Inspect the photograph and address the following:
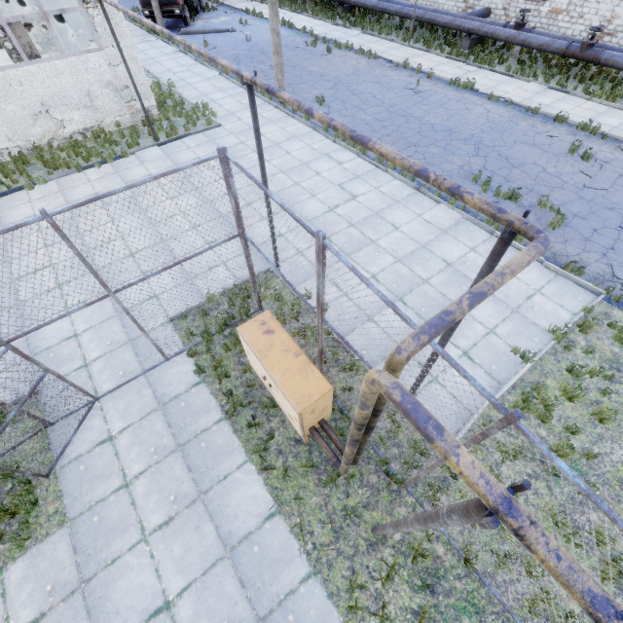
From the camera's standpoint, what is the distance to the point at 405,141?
1286 cm

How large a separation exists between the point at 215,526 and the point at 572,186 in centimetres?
1443

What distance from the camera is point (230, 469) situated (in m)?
5.75

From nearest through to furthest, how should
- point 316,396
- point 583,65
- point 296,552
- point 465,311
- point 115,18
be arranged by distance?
point 465,311
point 316,396
point 296,552
point 115,18
point 583,65

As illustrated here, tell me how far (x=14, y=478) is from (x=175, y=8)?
30959 millimetres

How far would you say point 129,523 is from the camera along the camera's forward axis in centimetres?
530

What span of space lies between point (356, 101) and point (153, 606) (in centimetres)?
1896

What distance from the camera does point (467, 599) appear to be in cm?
464

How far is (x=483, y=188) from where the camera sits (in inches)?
414

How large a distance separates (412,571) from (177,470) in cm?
429

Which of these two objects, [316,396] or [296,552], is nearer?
[316,396]

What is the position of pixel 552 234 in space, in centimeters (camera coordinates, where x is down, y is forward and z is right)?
(-233, 938, 725)

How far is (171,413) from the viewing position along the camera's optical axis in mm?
6402

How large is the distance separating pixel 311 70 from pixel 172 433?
2072cm

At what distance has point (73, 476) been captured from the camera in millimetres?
5746

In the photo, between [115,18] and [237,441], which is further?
[115,18]

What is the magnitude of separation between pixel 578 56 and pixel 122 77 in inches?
873

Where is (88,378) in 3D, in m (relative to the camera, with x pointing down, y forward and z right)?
(1.48, 6.91, -4.96)

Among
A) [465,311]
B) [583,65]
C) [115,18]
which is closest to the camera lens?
[465,311]

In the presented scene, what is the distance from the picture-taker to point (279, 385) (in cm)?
452

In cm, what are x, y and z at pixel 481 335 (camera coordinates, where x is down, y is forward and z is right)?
(56, 734, 400)

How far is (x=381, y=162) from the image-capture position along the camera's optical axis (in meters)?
11.9

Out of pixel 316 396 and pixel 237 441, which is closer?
pixel 316 396
